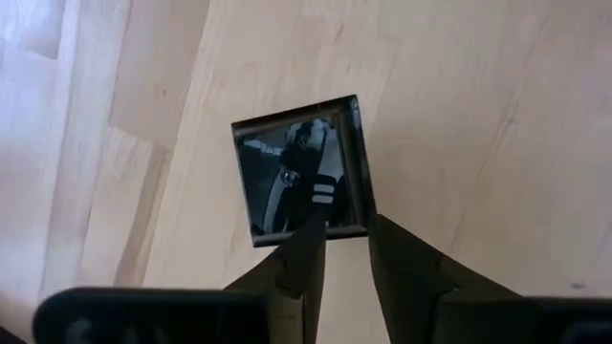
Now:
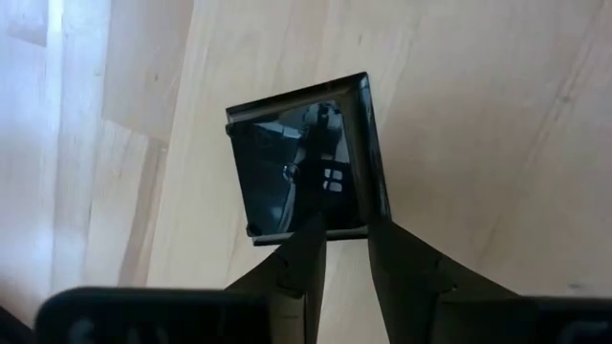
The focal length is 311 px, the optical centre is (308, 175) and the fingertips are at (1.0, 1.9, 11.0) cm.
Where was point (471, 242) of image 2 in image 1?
[443, 238]
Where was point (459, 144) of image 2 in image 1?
[430, 156]
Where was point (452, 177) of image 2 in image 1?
[426, 183]
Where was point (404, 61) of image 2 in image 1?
[385, 87]
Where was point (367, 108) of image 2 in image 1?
[356, 124]
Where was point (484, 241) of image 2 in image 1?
[452, 237]
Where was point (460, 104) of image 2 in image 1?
[430, 123]
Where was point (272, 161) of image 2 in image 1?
[274, 169]
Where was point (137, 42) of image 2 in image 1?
[147, 60]
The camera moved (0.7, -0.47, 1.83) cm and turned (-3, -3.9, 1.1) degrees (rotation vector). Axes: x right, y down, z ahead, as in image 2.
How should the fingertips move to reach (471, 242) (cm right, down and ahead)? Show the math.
In image 1: (443, 238)
Lens distortion: small
With the camera's turn undone = (443, 238) rotated by (3, 3.9, -1.1) degrees = (469, 220)
Shift in y = 220 - 242 = -22 px
Pixels from centre = 220 - 175 = 45 px
Depth = (focal length * move down - pixels from centre * move ahead) / shift = (311 * (-0.47) - 45 * 1.83) / (-22) = (-146.17 - 82.35) / (-22) = -228.52 / (-22) = 10.4 cm
Right of the camera = (x - centre x) * depth / focal length = (471 - 308) * 10.4 / 311 = 5.5 cm
Down from the camera = (y - centre y) * depth / focal length = (242 - 175) * 10.4 / 311 = 2.2 cm
From the fingertips = (right, down, depth) - fingertips = (5.5, 2.2, 10.4) - (1.0, 1.9, 11.0) = (4.5, 0.3, -0.6) cm
Between the fingers? maybe
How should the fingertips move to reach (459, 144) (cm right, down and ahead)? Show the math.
In image 1: (430, 156)
Lens distortion: small
With the camera's turn undone = (430, 156) rotated by (3, 3.9, -1.1) degrees = (455, 136)
Shift in y = 136 - 144 = -8 px, too small to triangulate
Depth by eye: about 10.6 cm
Right of the camera = (x - centre x) * depth / focal length = (459 - 308) * 10.6 / 311 = 5.1 cm
Down from the camera = (y - centre y) * depth / focal length = (144 - 175) * 10.6 / 311 = -1.1 cm
From the fingertips = (right, down, depth) - fingertips = (5.1, -1.1, 10.6) - (1.0, 1.9, 11.0) = (4.1, -3.0, -0.4) cm
Between the fingers? no
